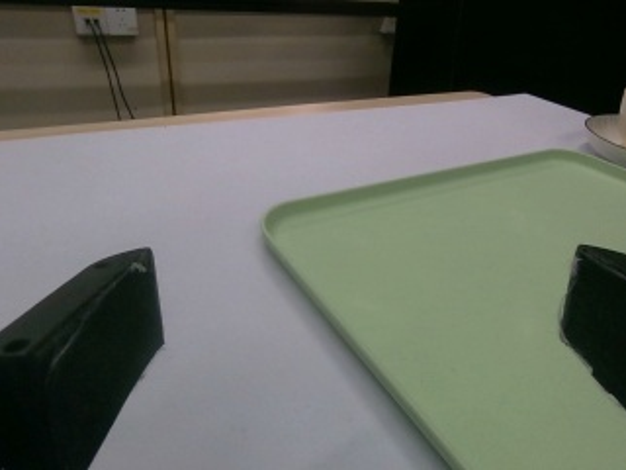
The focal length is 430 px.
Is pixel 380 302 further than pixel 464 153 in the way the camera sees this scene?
No

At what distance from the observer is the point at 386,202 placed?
1.112 ft

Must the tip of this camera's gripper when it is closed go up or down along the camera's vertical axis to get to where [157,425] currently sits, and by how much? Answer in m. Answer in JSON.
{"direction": "down", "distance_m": 0.071}

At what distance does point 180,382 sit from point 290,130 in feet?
1.112

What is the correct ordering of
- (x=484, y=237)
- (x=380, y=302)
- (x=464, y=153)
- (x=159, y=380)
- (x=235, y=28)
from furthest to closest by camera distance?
(x=235, y=28) > (x=464, y=153) > (x=484, y=237) > (x=380, y=302) > (x=159, y=380)

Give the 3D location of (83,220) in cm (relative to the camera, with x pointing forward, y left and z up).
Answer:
(30.0, 16.2, 1.0)

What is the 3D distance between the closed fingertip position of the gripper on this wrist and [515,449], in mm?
125

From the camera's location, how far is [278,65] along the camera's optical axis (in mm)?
1656

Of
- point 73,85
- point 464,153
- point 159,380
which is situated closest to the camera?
point 159,380

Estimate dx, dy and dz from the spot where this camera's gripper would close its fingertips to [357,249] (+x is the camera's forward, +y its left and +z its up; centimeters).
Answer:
(17.1, -1.8, -0.2)

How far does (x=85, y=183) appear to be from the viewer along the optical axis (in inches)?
13.57

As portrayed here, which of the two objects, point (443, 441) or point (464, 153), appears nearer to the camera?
point (443, 441)

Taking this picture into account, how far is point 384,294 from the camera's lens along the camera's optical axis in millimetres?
249

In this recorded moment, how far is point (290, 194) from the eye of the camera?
35.0 cm

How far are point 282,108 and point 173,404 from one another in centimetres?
50.0

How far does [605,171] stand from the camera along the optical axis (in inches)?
16.63

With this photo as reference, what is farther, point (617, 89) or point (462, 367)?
point (617, 89)

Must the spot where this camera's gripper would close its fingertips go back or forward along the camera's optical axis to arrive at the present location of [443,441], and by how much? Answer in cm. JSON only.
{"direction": "forward", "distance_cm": 5.1}

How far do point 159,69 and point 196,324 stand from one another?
1463 millimetres

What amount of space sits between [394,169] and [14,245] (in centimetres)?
30.8

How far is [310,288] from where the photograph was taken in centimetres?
23.8

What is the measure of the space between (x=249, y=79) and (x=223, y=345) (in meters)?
1.575

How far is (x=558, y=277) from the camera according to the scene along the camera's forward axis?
0.896 feet

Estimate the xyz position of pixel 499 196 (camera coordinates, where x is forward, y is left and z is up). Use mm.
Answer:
(362, -161, 33)

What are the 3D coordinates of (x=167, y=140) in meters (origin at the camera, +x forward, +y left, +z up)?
(0.429, 0.147, 0.095)

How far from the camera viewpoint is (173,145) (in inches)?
16.45

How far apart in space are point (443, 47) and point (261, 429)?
150.1cm
